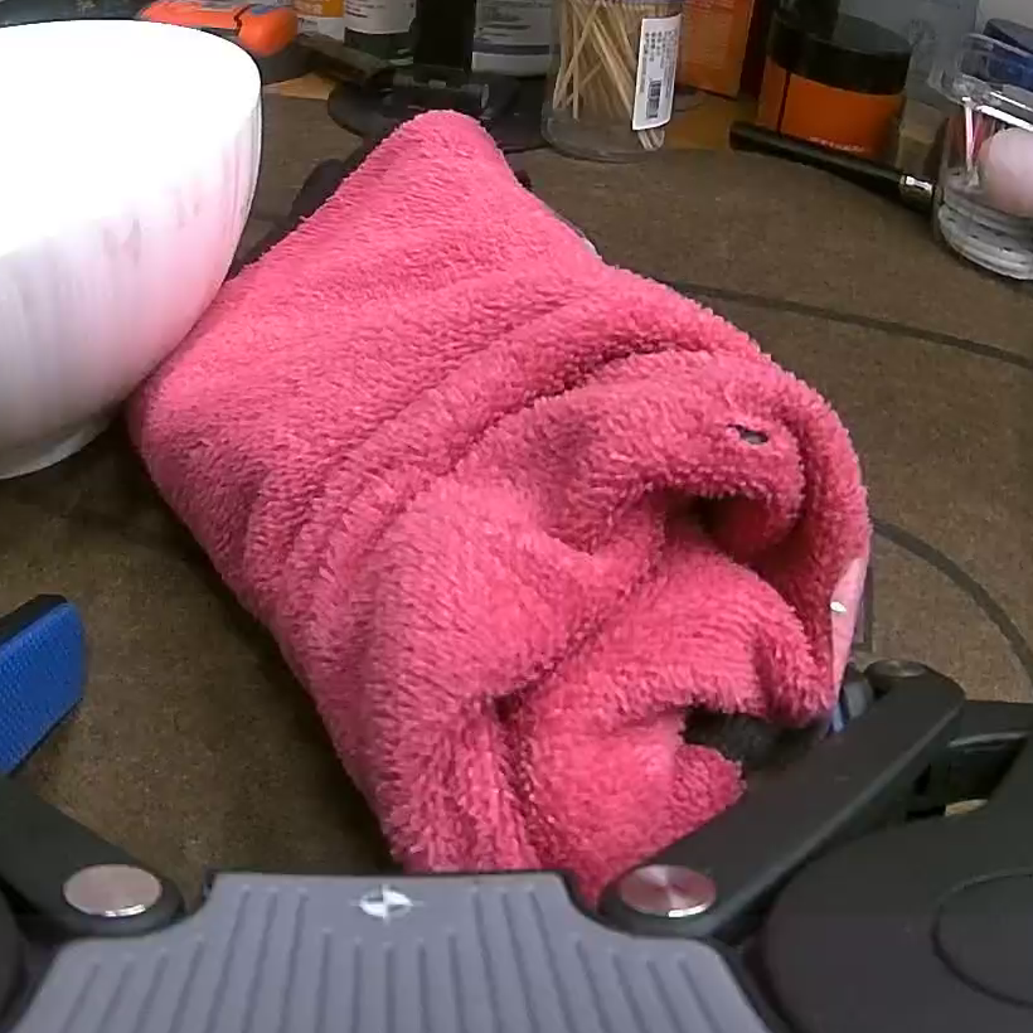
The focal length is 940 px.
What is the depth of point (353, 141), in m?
0.315
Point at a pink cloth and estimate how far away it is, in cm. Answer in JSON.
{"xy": [524, 509], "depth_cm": 9.9}
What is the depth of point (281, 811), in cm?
13.2
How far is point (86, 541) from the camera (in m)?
0.174
